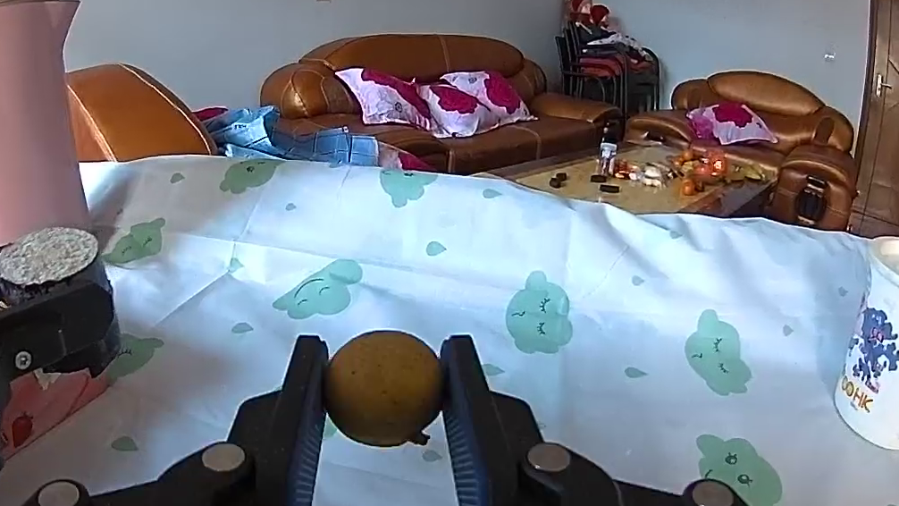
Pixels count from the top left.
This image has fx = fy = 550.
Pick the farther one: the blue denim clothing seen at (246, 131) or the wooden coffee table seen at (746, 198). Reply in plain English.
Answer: The wooden coffee table, by depth.
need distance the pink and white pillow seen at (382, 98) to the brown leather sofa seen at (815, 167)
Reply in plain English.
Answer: They're about 243.3 cm apart.
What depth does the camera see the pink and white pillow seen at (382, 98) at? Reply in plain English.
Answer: The depth is 250.5 cm.
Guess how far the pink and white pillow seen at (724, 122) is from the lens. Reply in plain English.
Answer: Depth: 280.4 cm.
